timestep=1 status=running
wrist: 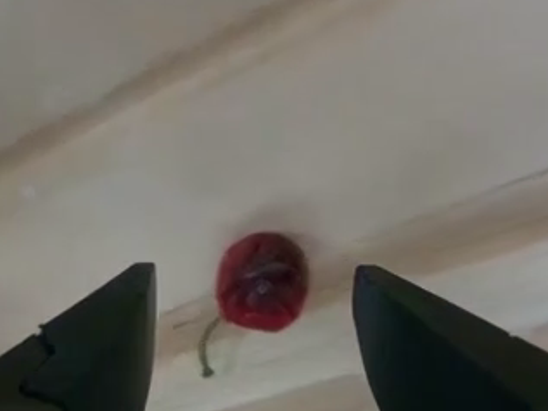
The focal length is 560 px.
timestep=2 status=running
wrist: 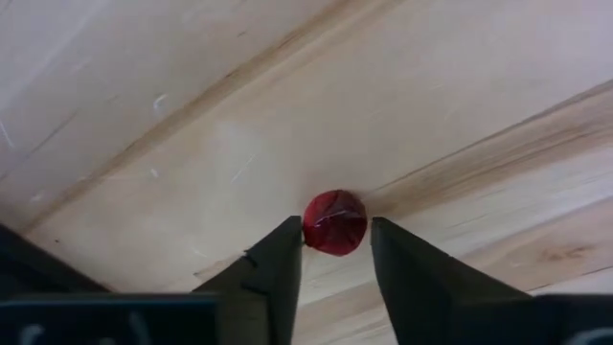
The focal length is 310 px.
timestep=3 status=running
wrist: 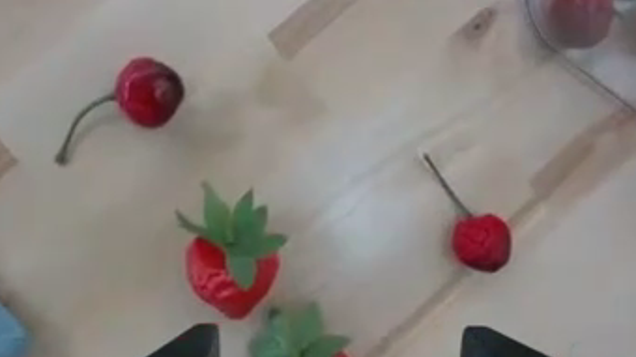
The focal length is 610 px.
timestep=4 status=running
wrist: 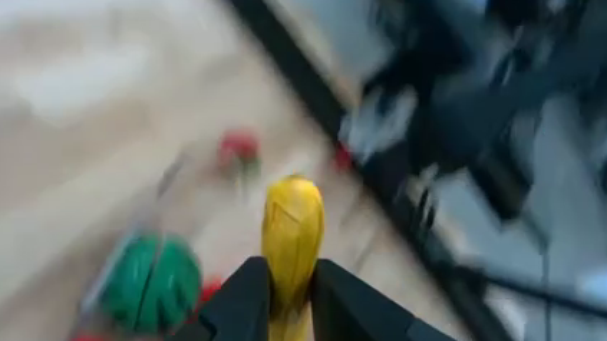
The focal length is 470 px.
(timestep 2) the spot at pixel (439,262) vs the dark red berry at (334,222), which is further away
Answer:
The dark red berry at (334,222).
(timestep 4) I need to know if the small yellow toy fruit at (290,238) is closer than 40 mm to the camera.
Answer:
No.
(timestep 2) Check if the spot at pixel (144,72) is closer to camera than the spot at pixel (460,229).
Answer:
Yes.
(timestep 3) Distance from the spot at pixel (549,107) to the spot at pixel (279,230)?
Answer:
~119 mm.
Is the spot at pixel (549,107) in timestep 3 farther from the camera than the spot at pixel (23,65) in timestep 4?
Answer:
No.
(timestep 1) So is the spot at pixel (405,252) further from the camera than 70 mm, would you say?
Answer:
Yes.
